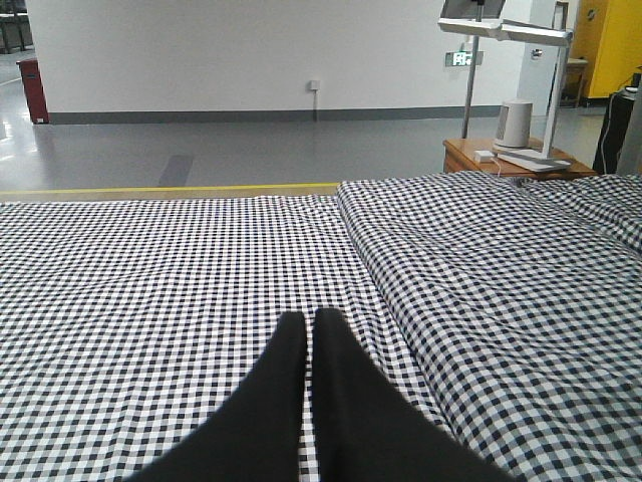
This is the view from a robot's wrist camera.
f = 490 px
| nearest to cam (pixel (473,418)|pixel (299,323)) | Pixel (299,323) |
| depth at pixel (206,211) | 54 inches |
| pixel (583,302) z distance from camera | 31 inches |
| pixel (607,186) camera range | 57 inches |
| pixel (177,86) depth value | 179 inches |
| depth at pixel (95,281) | 41 inches |
